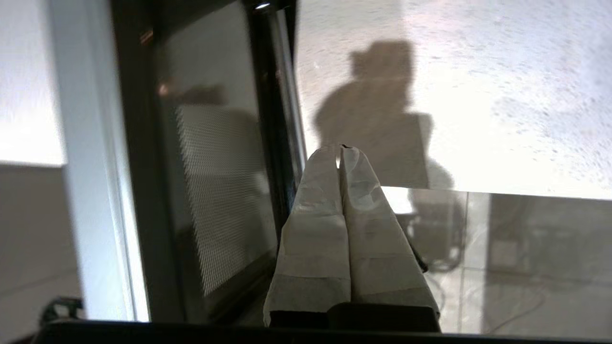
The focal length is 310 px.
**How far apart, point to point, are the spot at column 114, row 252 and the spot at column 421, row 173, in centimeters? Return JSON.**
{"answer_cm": 30.6}

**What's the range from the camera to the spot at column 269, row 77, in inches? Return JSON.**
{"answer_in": 14.9}

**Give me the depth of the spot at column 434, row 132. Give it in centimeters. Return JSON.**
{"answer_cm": 34.8}

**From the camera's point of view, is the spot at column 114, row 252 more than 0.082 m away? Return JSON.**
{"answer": true}

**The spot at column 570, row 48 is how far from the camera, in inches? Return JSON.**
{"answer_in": 12.1}

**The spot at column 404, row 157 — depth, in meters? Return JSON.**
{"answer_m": 0.360}

